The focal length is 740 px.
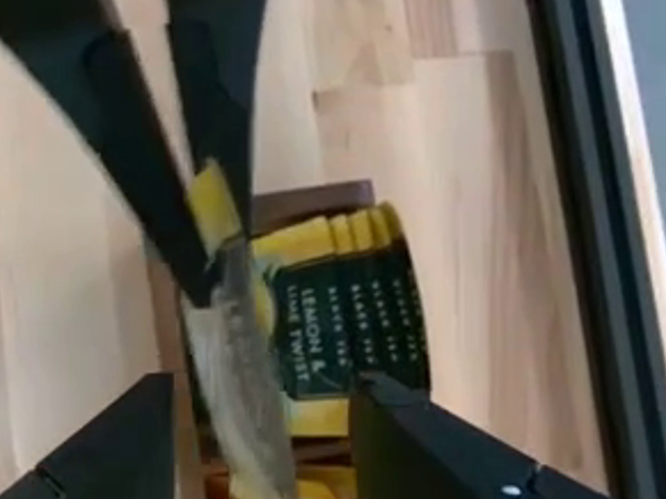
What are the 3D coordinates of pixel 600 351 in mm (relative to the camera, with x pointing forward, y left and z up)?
(312, -103, -41)

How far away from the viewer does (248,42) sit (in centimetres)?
11.6

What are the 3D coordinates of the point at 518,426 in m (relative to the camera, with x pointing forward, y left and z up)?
(0.307, -0.072, -0.070)

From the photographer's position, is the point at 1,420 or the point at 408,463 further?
the point at 1,420

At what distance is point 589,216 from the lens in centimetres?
31.2

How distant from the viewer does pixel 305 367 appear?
0.734 feet

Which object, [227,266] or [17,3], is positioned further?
[227,266]

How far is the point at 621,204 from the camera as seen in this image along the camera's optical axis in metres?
0.31

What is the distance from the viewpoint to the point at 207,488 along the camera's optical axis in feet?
0.84

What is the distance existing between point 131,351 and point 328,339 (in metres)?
0.09

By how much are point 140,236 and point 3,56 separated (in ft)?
0.31

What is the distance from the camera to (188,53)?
11.5 cm

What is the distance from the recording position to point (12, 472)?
0.26m

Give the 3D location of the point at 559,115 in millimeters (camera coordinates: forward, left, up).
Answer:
(328, -91, 55)

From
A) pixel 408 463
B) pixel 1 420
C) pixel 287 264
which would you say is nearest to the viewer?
pixel 408 463

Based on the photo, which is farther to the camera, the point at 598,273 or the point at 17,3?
the point at 598,273

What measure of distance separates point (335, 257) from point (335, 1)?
0.14 m

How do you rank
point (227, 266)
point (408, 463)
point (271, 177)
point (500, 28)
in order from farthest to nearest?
point (500, 28) → point (271, 177) → point (227, 266) → point (408, 463)

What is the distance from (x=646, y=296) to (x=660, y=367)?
0.03 meters

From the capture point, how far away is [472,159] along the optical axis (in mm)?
321

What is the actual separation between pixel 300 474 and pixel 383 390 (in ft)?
0.43

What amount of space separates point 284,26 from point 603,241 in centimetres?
15.2

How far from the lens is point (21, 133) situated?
282mm
